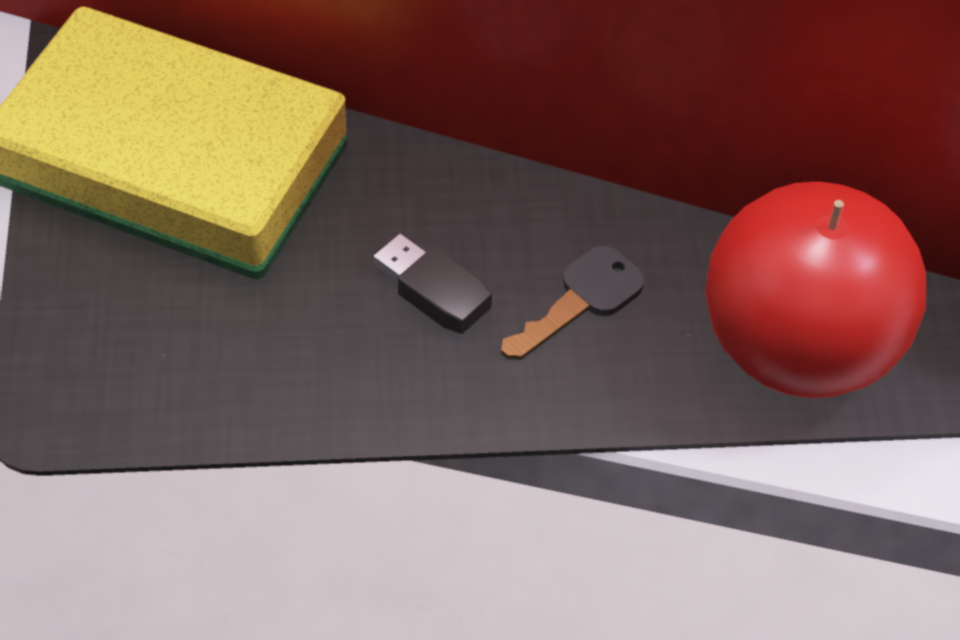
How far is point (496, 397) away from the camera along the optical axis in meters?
0.557

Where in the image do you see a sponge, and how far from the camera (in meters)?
[170,141], 0.580 meters

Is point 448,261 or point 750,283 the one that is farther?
point 448,261

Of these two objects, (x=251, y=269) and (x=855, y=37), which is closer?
(x=855, y=37)

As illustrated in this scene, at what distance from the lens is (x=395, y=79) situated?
604mm

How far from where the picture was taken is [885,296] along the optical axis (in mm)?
519

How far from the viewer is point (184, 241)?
58.1cm

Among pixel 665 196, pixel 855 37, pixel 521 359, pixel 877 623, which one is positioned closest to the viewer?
pixel 855 37

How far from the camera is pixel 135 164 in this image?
0.575 meters

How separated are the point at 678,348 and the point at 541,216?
65 mm

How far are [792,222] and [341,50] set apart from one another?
0.535 ft

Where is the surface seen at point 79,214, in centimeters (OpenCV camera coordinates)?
(-12.6, -3.3, 59.2)

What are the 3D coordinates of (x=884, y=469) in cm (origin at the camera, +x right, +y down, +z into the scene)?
(11.8, 4.4, 54.8)

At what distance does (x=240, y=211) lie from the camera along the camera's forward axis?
56.5 cm

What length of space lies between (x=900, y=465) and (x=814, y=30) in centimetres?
12.9

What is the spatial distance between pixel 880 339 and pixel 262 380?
0.590 ft

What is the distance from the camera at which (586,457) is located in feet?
1.809

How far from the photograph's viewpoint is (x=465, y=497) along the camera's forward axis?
1.524 metres
